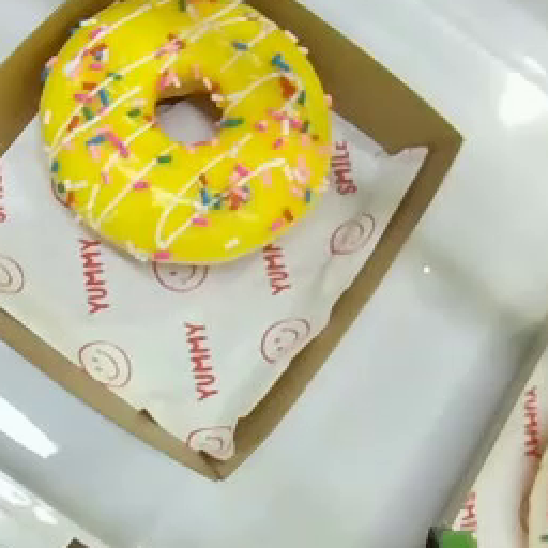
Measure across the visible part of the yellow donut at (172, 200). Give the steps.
Actual size ≈ 8.9 cm
Edges: (43, 124), (328, 124)
Apparent size = 328 - 43 = 285 px
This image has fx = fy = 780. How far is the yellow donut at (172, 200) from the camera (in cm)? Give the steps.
Depth = focal length × actual size / apparent size = 780 × 8.9 / 285 = 24.4 cm
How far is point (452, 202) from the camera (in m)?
0.272
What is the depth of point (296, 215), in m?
0.236
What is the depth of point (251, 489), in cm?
24.7
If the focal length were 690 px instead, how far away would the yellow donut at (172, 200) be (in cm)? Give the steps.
Depth = focal length × actual size / apparent size = 690 × 8.9 / 285 = 21.5 cm
